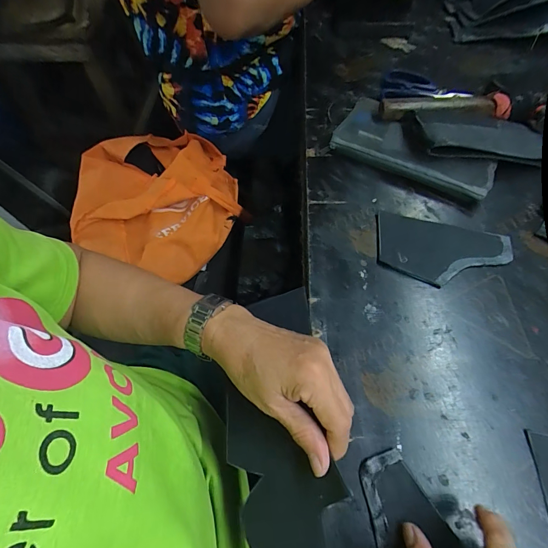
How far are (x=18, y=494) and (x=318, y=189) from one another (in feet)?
1.251

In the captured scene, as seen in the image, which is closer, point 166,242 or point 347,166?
point 347,166

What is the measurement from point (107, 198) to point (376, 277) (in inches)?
20.25

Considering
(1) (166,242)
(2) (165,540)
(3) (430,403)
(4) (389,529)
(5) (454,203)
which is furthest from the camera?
(1) (166,242)

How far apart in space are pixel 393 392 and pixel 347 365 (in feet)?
0.155

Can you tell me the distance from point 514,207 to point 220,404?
1.427 ft

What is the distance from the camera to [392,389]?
304 millimetres

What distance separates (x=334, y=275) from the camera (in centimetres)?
36.2

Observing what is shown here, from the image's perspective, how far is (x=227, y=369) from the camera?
0.262m

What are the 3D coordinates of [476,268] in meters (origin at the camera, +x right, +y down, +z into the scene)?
(0.222, -0.006, 0.358)

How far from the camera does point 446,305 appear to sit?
0.340 meters

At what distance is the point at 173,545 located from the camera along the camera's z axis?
8.42 inches

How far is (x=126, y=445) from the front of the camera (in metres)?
0.200

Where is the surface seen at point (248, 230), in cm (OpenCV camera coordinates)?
(-10.0, -17.0, 127.7)

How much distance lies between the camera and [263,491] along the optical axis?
0.253m

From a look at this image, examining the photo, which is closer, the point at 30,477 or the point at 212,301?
the point at 30,477

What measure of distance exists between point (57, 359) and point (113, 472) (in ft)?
0.235

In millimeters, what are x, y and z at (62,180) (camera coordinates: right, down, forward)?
(-996, -443, 1541)

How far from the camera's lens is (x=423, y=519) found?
25.7 cm

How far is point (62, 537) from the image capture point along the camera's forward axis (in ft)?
0.516

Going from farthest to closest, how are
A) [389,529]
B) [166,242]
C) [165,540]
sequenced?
[166,242]
[389,529]
[165,540]

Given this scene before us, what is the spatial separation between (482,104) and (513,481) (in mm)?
436
